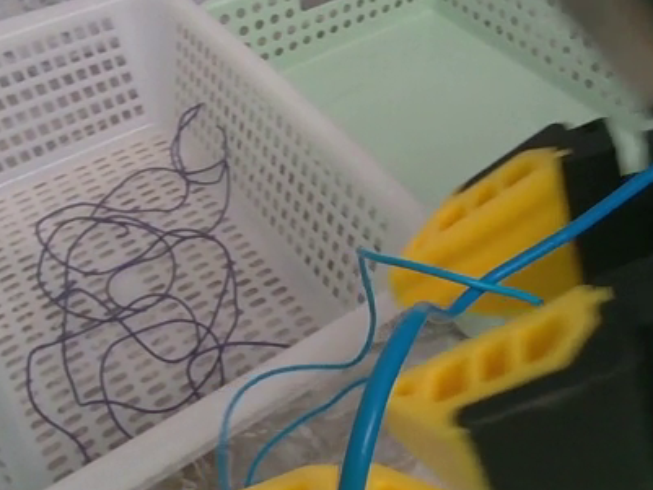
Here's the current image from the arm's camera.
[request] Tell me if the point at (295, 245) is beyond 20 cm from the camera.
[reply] Yes.
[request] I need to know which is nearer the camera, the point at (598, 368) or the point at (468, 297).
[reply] The point at (598, 368).
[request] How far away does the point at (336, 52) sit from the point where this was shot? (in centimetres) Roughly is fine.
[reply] About 59 cm.
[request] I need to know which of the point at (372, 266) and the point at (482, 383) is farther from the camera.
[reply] The point at (372, 266).
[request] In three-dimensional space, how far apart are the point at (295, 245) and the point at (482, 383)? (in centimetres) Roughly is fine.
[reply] About 29 cm.
